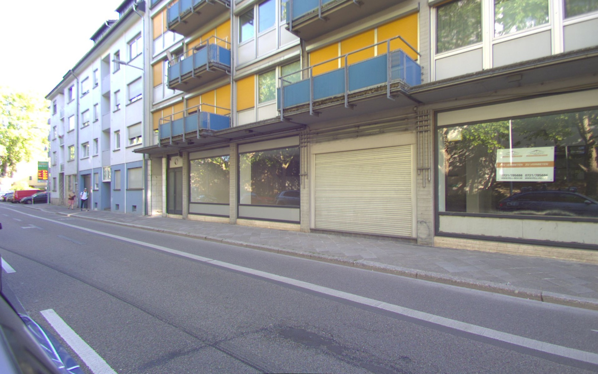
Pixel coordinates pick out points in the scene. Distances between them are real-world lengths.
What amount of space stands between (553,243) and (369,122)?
497cm

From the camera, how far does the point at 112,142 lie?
22.7 meters

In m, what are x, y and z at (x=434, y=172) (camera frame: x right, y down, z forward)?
(3.51, -0.33, 7.81)

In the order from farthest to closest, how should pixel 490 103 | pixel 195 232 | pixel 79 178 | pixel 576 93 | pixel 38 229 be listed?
pixel 79 178 → pixel 38 229 → pixel 195 232 → pixel 490 103 → pixel 576 93

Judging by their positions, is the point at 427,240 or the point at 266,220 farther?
the point at 266,220

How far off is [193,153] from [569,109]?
14042 millimetres

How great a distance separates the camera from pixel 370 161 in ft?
29.6

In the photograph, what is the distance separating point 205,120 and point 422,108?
8088mm

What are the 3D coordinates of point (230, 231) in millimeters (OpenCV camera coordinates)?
(-2351, 1614, 11337)

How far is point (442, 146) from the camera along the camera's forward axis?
8.05 m

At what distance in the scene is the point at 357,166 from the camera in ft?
30.7

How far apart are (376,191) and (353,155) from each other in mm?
1314

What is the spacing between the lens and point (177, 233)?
11.7 m

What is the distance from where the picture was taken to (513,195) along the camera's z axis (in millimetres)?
18158

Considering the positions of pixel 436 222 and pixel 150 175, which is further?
pixel 150 175

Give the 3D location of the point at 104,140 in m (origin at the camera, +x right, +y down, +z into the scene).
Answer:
(-15.17, -3.57, 24.87)

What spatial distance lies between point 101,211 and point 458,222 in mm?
25787

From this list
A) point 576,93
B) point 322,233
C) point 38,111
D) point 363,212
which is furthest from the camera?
point 38,111

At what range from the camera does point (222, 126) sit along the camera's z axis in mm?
12920

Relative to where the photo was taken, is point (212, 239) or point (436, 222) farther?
point (212, 239)

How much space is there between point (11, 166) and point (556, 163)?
105788 mm

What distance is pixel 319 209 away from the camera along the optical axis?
10307mm

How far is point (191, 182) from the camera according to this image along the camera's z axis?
15.9 m
